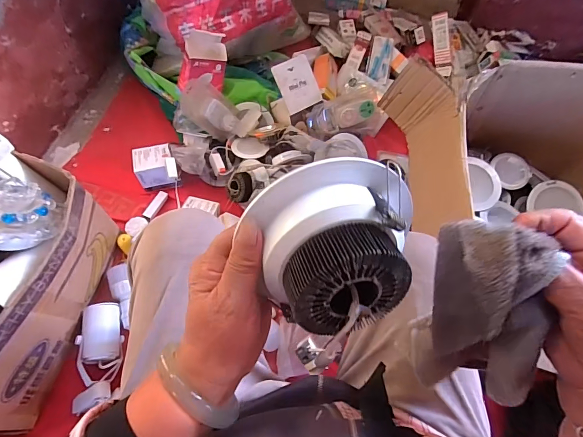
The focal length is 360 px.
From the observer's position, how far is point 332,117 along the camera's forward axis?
0.95m

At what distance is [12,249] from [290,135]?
0.63m

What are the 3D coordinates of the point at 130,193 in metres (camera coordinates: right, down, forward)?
(-0.425, -0.066, 0.956)

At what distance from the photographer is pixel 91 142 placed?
1026mm

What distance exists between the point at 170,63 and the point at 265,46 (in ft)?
1.03

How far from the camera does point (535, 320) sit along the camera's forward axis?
232mm

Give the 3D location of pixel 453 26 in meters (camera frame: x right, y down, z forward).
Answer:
(0.533, -0.633, 1.192)

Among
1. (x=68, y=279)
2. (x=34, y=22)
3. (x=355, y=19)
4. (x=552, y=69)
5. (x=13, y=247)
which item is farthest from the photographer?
(x=355, y=19)

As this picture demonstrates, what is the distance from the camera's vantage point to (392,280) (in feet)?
0.74

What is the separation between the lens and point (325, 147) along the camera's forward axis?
2.983 feet

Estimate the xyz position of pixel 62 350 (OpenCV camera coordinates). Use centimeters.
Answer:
(-46.7, 27.1, 73.9)

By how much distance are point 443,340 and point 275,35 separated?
1.12 m

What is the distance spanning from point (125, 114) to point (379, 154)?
760 millimetres

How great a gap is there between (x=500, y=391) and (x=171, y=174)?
78.5 centimetres

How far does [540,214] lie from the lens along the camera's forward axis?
23.4cm

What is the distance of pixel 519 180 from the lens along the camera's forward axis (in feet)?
2.97

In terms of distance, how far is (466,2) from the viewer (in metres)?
1.29

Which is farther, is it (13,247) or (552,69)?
(552,69)

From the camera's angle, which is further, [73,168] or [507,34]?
[507,34]

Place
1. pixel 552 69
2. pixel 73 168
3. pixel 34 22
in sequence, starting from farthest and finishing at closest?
pixel 73 168 > pixel 34 22 > pixel 552 69

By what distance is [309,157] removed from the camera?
36.77 inches

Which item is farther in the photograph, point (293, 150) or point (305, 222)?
point (293, 150)

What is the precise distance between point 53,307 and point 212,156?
0.47 m
